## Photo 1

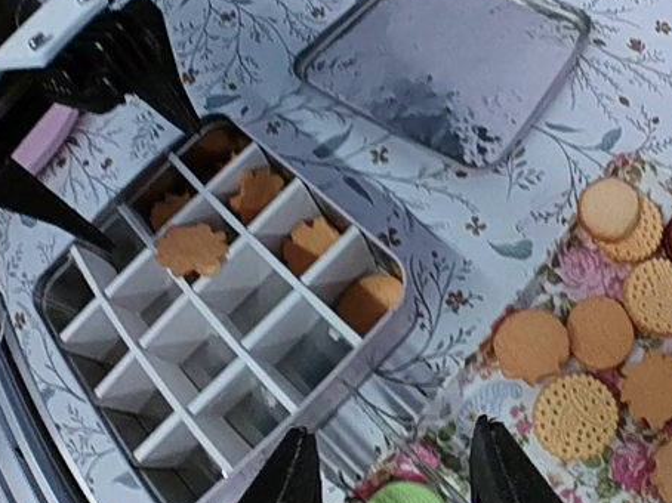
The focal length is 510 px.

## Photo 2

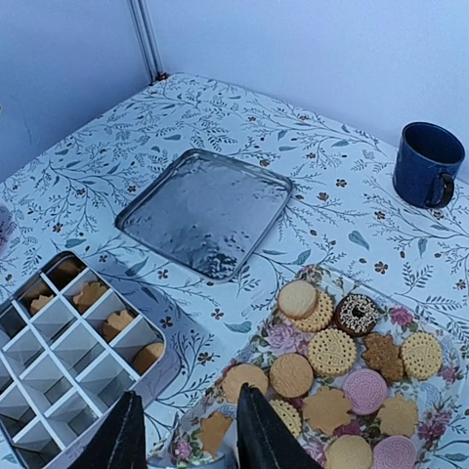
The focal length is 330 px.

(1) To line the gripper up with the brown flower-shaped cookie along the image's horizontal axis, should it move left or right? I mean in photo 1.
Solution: left
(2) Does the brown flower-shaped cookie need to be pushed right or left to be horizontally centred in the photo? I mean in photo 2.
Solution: left
